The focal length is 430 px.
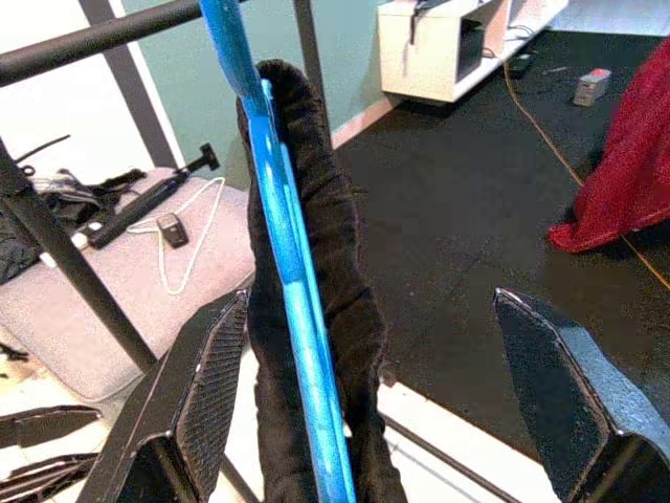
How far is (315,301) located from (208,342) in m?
0.04

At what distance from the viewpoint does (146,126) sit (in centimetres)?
114.8

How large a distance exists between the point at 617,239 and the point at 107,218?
53.61 inches

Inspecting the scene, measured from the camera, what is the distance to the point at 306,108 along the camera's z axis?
0.17 m

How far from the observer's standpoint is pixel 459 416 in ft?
2.92

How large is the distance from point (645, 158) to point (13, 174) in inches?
46.70

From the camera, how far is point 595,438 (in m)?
0.07

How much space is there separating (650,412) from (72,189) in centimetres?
110.8

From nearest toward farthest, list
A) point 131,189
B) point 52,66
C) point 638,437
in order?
1. point 638,437
2. point 52,66
3. point 131,189

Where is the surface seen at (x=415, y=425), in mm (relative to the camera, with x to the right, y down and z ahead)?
(169, 383, 890)

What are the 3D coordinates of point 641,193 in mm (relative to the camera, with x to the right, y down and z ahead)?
(729, -120, 1002)

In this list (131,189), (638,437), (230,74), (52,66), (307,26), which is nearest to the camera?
(638,437)

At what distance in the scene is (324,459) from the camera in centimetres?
10.9

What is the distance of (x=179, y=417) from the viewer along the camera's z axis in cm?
7.1

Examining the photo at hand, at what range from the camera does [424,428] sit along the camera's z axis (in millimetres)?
883

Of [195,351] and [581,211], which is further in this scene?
[581,211]

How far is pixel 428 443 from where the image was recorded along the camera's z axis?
0.81m

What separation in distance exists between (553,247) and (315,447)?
128.8cm

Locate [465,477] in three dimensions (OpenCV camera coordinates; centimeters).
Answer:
(25.1, 44.8, 80.9)

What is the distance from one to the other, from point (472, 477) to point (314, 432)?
0.80 m

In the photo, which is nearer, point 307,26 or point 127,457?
point 127,457

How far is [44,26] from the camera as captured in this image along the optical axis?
0.91m
